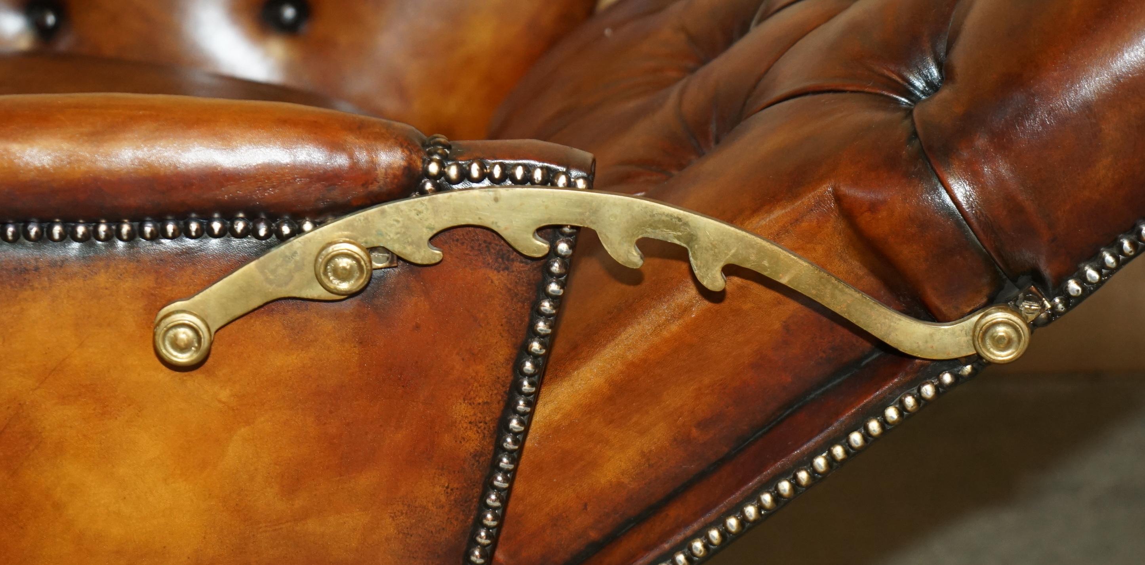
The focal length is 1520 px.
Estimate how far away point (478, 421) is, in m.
0.683
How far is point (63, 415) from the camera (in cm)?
65.3
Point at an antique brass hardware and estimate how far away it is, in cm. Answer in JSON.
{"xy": [519, 221], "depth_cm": 63.4}
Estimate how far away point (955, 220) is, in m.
0.637
